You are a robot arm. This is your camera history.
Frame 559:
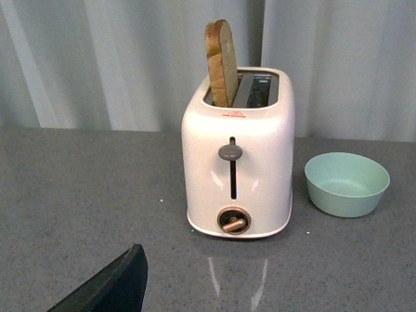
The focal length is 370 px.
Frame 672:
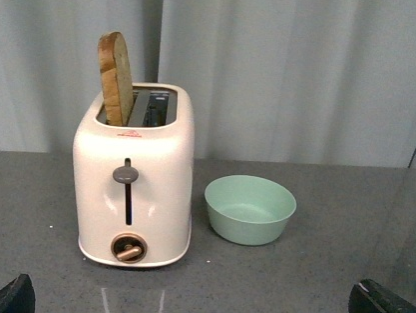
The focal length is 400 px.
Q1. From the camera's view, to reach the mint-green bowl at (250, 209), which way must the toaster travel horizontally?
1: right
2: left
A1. 1

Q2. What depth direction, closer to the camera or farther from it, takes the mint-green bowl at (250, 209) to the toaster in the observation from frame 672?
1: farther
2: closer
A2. 2

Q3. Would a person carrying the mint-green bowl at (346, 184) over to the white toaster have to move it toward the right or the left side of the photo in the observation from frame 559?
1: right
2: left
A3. 2

